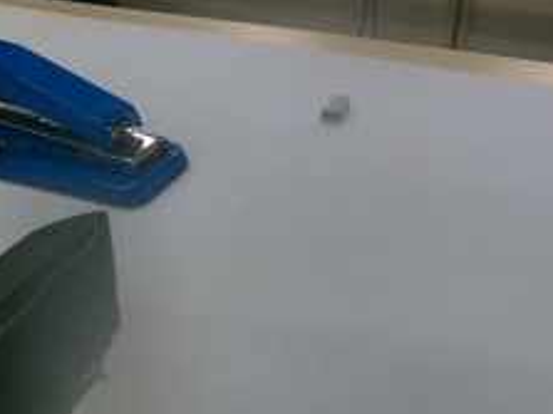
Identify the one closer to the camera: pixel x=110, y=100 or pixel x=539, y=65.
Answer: pixel x=110, y=100
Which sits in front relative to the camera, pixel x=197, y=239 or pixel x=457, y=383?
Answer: pixel x=457, y=383
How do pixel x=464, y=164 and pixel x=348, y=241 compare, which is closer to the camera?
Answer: pixel x=348, y=241
